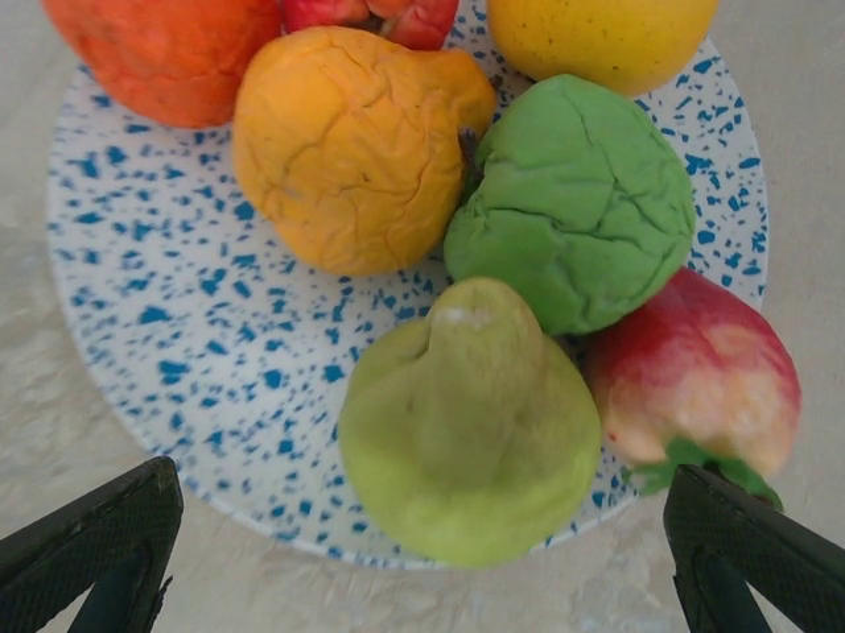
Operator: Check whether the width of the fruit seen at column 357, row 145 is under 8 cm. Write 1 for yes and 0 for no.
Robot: 1
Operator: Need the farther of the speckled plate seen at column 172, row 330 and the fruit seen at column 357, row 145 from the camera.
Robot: The speckled plate.
